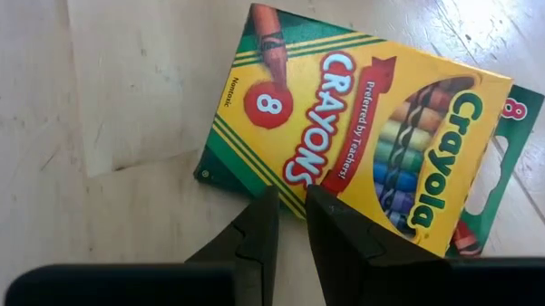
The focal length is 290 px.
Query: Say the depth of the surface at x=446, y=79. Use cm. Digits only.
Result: 9.8
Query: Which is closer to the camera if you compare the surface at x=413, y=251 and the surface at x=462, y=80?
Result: surface at x=413, y=251
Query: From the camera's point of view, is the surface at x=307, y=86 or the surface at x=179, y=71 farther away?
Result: surface at x=179, y=71
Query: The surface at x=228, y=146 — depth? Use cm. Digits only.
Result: 10.1
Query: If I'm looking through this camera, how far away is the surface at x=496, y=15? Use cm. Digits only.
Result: 15.4
